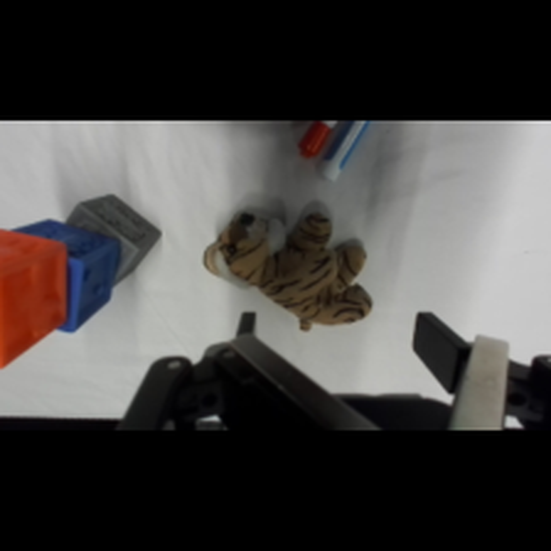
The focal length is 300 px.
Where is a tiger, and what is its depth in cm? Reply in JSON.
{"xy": [313, 281], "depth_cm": 24.8}
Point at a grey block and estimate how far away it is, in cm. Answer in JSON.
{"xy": [107, 215], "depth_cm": 24.1}
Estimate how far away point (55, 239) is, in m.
0.203
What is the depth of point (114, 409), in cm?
36.4
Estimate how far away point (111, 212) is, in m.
0.248
